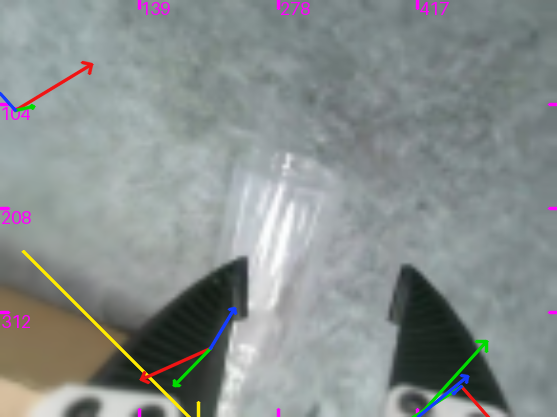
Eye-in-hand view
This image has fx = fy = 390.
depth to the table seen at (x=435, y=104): 5.8 inches.
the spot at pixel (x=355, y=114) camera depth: 6.0 inches.
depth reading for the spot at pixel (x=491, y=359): 7.3 inches.
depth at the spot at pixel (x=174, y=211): 7.2 inches.
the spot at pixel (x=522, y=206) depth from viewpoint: 6.1 inches.
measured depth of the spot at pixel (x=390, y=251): 6.8 inches.
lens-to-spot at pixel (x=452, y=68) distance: 5.6 inches.
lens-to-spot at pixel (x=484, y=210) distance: 6.3 inches.
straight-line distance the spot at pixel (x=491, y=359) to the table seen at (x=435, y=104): 4.8 inches.
